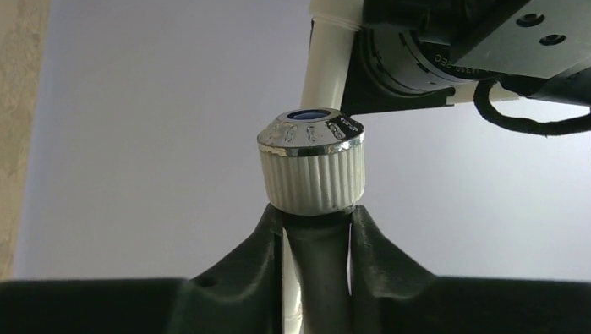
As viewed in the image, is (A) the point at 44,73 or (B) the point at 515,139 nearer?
(A) the point at 44,73

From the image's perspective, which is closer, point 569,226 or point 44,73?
point 44,73

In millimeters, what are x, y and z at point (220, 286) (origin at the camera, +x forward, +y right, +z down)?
(71, -14, 23)

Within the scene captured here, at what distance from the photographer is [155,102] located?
0.702 meters

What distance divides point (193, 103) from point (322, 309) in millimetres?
645

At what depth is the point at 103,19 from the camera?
694 millimetres

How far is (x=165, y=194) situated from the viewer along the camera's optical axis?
0.698 meters

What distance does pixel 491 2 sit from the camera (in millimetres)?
97

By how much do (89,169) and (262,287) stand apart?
70.3cm

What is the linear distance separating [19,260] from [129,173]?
0.222 m

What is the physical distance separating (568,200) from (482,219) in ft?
0.778

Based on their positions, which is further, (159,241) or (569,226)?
(569,226)

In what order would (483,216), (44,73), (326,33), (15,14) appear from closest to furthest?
(326,33)
(15,14)
(44,73)
(483,216)

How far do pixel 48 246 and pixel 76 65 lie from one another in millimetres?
321

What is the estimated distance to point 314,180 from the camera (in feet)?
0.367

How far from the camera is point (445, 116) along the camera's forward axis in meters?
0.764

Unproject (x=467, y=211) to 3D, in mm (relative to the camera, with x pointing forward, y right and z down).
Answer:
(764, 371, 97)

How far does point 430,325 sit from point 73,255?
0.757m

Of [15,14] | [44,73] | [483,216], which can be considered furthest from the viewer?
[483,216]

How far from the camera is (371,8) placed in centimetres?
14.0

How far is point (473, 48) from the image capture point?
108 millimetres

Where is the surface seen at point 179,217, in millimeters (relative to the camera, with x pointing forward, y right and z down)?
(700, -214, 95)

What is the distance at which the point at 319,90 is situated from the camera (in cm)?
22.4
